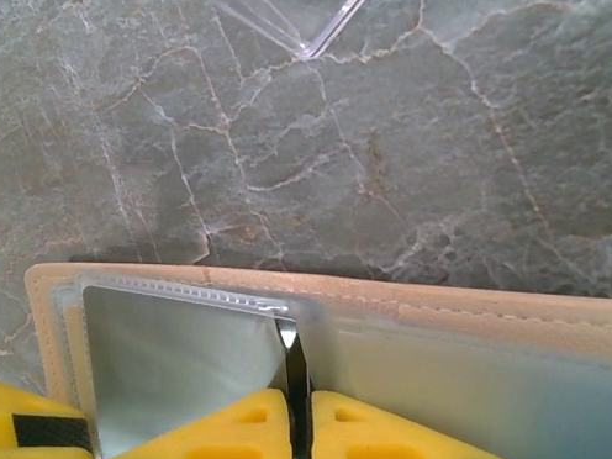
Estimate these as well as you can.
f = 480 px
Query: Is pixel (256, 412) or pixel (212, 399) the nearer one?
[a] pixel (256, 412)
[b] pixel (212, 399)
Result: a
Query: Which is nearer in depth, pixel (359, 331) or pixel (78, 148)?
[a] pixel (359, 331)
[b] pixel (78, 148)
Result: a
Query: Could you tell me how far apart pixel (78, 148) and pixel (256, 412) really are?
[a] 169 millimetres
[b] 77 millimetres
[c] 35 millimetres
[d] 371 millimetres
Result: b
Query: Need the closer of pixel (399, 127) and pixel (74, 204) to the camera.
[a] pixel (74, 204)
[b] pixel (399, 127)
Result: b
